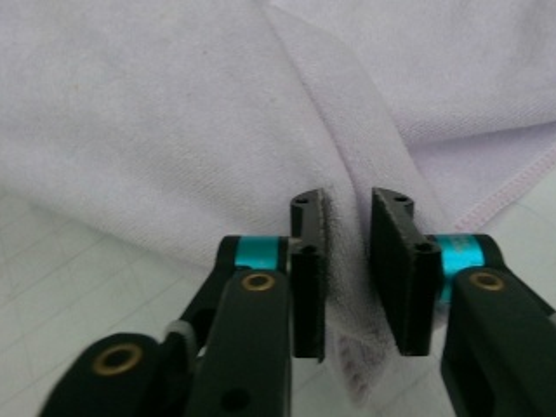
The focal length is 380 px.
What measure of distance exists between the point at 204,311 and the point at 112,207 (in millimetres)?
83

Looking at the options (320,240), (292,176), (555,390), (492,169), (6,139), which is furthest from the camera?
(6,139)

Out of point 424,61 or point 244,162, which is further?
point 424,61

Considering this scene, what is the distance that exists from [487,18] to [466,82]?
1.54 inches

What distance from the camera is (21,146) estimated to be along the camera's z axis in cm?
15.4

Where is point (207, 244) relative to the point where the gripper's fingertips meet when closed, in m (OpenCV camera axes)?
(-0.041, 0.005, 0.015)

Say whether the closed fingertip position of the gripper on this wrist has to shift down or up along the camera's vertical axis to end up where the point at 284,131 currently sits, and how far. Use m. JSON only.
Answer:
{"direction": "up", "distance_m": 0.031}

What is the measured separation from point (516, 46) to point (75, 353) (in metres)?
0.219

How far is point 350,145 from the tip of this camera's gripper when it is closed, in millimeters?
29

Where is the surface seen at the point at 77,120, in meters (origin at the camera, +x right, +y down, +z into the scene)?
(-0.073, -0.032, 0.144)

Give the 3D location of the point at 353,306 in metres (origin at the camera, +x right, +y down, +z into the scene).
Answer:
(0.020, 0.025, 0.096)

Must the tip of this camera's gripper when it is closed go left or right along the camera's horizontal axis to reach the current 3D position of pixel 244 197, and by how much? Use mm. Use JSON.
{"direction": "left", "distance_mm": 28}

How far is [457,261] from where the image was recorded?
74mm

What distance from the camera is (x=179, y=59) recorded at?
0.141m

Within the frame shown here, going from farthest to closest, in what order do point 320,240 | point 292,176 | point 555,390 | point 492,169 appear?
point 492,169 → point 292,176 → point 320,240 → point 555,390

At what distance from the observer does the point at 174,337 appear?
61mm

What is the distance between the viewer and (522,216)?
12.4cm

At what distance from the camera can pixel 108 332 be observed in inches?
5.67

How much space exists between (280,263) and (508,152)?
107 millimetres

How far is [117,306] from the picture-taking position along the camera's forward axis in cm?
14.8

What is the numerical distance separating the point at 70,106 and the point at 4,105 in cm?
3.2

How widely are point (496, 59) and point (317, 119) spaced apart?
0.097 meters

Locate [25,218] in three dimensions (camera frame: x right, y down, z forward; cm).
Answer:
(-11.6, 0.4, 18.3)

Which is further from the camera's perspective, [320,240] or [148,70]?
[148,70]

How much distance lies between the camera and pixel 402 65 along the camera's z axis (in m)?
0.169

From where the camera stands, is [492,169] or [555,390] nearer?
[555,390]

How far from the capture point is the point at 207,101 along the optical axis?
0.131 meters
